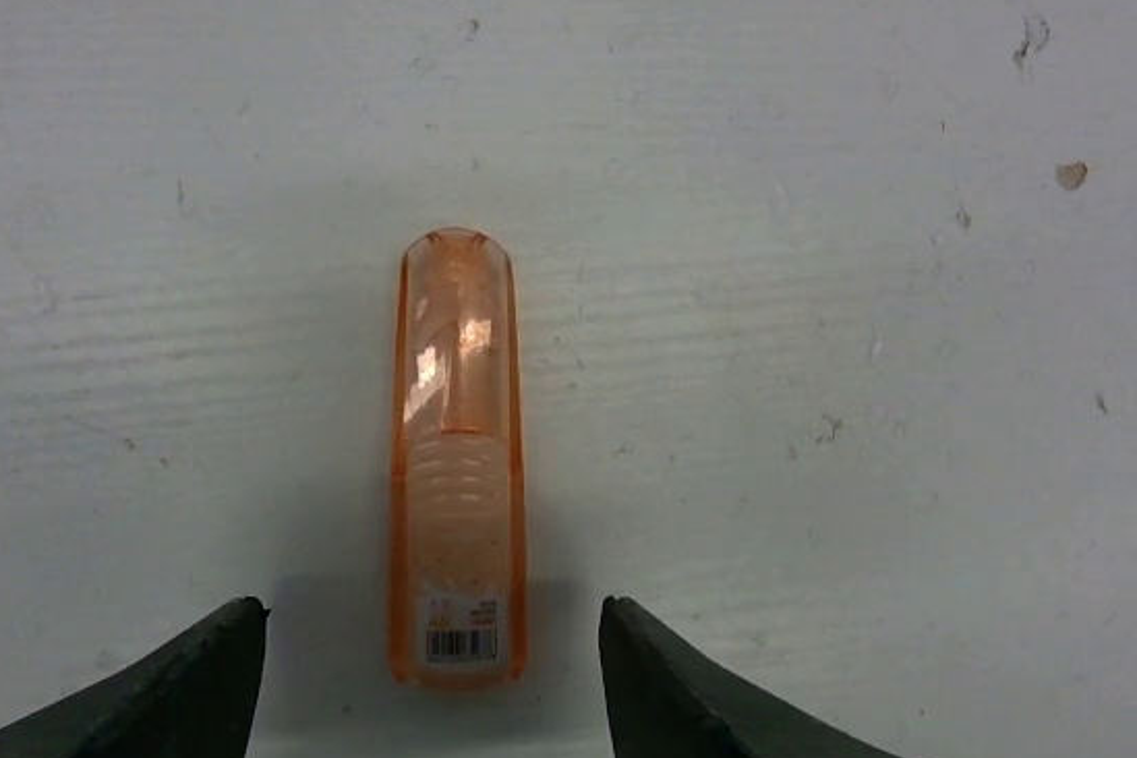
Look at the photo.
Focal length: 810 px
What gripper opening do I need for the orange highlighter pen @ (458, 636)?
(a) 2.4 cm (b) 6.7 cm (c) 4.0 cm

a

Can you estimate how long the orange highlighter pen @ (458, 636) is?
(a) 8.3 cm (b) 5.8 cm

a

